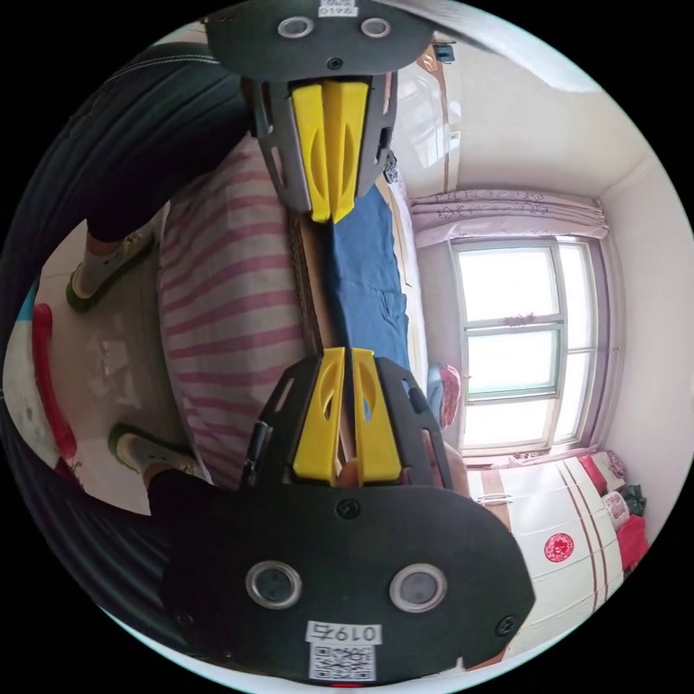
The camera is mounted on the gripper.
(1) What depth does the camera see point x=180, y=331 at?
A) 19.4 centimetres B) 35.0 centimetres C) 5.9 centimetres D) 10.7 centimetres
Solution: B
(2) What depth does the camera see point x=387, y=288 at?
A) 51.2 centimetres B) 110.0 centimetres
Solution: A
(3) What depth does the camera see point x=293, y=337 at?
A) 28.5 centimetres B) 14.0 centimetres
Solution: A
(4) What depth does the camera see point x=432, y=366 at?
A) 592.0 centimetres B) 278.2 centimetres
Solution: B
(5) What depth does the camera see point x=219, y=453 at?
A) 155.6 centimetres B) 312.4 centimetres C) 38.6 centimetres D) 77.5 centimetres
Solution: C
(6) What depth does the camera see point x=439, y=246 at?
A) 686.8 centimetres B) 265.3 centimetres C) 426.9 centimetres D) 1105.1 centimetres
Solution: B
